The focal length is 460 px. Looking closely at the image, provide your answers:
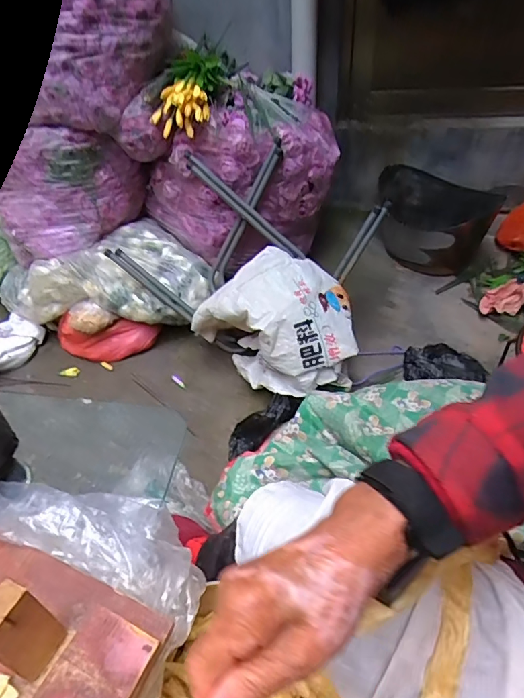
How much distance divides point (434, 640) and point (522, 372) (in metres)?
0.214

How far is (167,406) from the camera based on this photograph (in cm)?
111.7

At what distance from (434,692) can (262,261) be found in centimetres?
85.2

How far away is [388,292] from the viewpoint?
139.6cm

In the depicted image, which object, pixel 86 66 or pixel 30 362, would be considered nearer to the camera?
pixel 86 66

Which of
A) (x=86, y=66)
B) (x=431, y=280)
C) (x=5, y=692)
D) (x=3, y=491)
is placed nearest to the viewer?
(x=5, y=692)

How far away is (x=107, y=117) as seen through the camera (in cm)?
108.4

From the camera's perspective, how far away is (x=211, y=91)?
1.108 m

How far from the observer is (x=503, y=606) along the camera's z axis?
1.138ft

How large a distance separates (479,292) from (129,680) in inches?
52.01

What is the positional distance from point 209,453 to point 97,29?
948mm

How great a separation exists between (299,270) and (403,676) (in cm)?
80.0

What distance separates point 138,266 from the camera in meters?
1.172

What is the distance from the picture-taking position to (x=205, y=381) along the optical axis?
1170 mm

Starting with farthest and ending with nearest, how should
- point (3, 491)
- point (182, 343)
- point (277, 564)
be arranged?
point (182, 343)
point (3, 491)
point (277, 564)

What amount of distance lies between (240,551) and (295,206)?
0.972m

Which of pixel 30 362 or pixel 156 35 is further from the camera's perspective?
pixel 30 362

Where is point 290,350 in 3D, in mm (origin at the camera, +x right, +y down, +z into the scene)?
(60, 2, 971)

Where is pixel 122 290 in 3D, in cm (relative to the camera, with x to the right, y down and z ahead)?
(-35.4, -14.7, 117.1)

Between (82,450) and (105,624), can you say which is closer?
(105,624)

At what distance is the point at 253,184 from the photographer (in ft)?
3.836

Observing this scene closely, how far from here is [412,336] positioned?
1.265 meters

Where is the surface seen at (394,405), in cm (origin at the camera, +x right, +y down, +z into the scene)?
(24.0, 10.3, 83.8)
